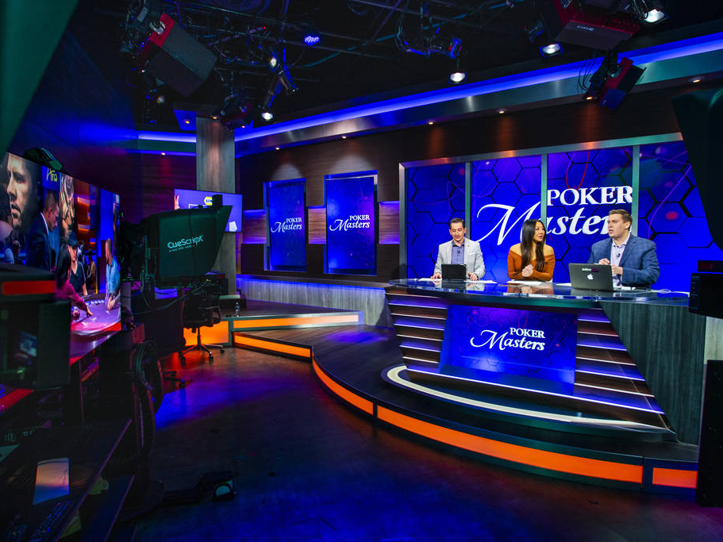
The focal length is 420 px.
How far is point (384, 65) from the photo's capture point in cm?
597

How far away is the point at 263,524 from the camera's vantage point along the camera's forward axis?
7.17 ft

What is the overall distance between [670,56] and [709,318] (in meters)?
3.02

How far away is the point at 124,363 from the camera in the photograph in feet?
7.35

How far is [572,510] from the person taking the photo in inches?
87.6

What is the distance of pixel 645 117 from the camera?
451 centimetres

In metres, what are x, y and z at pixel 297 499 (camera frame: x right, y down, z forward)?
(-0.37, 1.31, 2.40)

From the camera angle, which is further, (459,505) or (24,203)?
(459,505)

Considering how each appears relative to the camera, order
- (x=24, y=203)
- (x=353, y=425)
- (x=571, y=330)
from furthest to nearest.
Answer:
(x=353, y=425)
(x=571, y=330)
(x=24, y=203)

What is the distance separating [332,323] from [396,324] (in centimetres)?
313

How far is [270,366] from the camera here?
203 inches

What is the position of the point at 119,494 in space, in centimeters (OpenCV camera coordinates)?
(-97, 90, 170)

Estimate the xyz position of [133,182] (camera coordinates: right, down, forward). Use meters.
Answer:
(-3.29, -1.27, 6.09)

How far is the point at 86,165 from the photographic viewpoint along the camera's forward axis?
3758mm

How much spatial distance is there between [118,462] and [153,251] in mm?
1146

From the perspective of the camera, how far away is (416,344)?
3.50 m

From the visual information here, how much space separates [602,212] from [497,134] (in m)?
1.64

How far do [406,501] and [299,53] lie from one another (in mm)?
5899

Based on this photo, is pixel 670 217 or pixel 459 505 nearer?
pixel 459 505

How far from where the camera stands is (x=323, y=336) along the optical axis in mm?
5770

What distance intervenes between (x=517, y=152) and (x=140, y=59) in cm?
431

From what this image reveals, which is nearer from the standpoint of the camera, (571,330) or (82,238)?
(82,238)

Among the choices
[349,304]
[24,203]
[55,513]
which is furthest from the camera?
[349,304]
